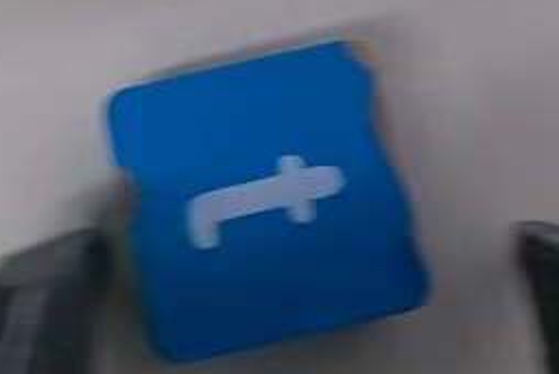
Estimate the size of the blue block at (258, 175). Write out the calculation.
True size ≈ 3.2 cm
Opposite edges: (233, 65), (295, 335)
Size in the image = √((295 - 233)² + (335 - 65)²) = 277 px
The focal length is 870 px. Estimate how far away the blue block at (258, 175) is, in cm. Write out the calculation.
Distance from the camera = focal length × true size / size in the image = 870 × 3.2 / 277 = 10.1 cm
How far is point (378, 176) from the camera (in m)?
0.10
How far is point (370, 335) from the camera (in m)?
0.10
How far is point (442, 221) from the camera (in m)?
0.10
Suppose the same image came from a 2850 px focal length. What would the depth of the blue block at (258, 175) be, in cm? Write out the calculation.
Distance from the camera = focal length × true size / size in the image = 2850 × 3.2 / 277 = 32.9 cm
